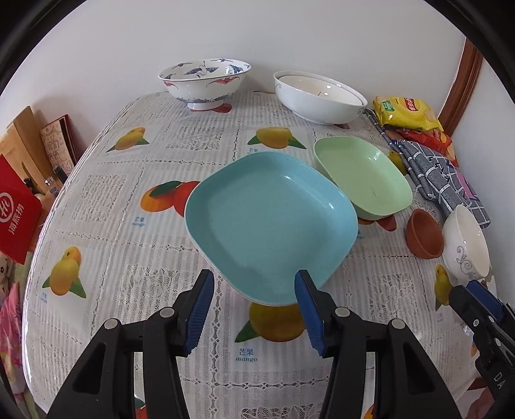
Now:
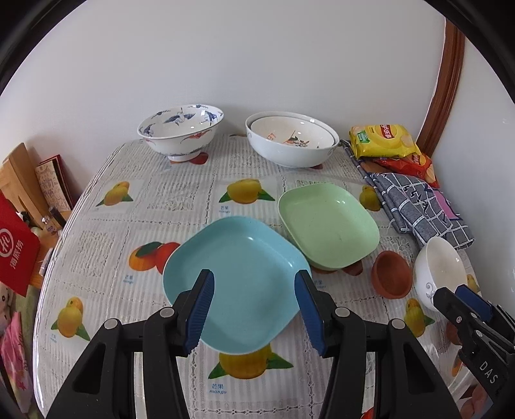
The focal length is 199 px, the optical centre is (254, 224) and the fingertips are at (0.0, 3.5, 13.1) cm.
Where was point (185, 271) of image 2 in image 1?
[211, 208]
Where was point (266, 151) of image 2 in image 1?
[296, 102]
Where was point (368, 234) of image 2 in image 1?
[401, 191]
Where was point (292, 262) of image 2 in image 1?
[335, 204]
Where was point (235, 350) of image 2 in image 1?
[270, 300]
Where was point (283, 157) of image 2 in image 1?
[312, 109]
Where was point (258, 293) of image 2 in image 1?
[295, 237]
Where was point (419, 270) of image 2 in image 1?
[448, 236]
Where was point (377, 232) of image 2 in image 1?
[410, 190]
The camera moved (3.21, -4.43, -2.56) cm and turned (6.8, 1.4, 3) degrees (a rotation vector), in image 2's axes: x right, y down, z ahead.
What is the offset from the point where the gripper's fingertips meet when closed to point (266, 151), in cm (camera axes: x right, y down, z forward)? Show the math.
Match in image 1: (296, 102)
Lens distortion: too large to triangulate
Estimated depth ≈ 33.0 cm
Right of the camera ≈ 2.1 cm
Down from the camera ≈ -12.7 cm
Offset = (right, down, depth) - fingertips = (2.1, -12.7, 33.0) - (0.0, 3.5, 13.1) = (2.1, -16.2, 19.9) cm
Would closing now pinch that exact spot? no
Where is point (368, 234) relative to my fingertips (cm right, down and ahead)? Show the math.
Match in image 1: (401, 191)
Lens distortion: too large to triangulate
Estimated depth ≈ 27.2 cm
Right of the camera ≈ 17.6 cm
Down from the camera ≈ 1.6 cm
Offset = (right, down, depth) - fingertips = (17.6, 1.6, 27.2) - (0.0, 3.5, 13.1) = (17.6, -1.9, 14.1) cm
Would closing now pinch that exact spot? no
